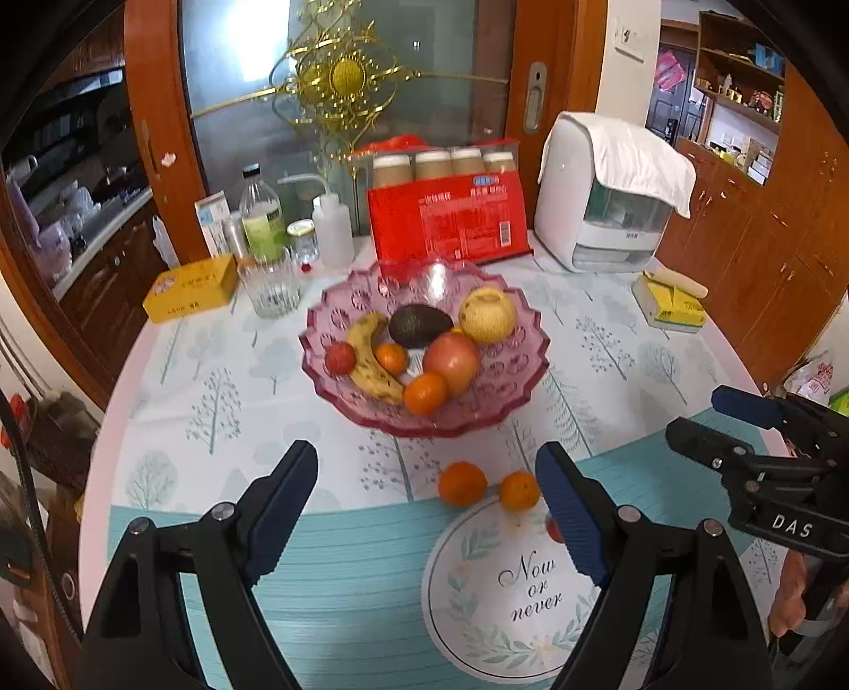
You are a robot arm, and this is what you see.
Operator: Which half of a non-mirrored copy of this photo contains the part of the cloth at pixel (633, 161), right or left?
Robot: right
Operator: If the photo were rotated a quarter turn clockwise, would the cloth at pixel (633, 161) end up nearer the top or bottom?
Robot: bottom
